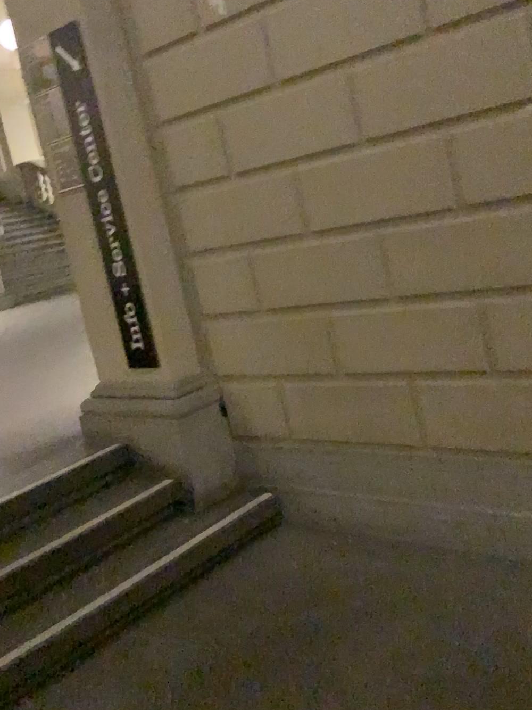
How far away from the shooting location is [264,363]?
350cm

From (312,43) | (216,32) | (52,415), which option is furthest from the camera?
(52,415)

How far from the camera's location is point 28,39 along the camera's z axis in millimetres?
3691

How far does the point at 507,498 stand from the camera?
2.92 m

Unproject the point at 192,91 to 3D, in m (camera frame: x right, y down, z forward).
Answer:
(-0.30, -1.05, 3.33)

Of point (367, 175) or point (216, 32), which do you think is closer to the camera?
point (367, 175)

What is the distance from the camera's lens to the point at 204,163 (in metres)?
3.40

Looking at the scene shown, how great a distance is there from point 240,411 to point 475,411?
44.5 inches

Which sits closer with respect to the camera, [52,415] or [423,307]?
[423,307]

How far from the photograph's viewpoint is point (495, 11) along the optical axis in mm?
2416

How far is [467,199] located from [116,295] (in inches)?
68.5

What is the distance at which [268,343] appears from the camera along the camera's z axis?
3.45 m

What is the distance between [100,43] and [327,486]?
204 cm

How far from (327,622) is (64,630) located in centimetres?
87

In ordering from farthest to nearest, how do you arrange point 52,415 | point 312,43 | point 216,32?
point 52,415
point 216,32
point 312,43

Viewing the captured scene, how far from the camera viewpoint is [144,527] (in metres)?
3.52

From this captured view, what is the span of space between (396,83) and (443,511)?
151cm

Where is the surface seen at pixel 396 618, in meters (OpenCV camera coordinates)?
(0.41, 0.82, 2.73)

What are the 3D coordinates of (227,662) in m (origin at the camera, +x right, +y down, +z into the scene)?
(-0.12, 0.94, 2.69)

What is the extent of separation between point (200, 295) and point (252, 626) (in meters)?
1.40

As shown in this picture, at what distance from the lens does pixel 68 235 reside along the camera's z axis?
3.84 metres

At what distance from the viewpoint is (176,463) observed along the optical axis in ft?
12.2

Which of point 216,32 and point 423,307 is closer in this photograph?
point 423,307
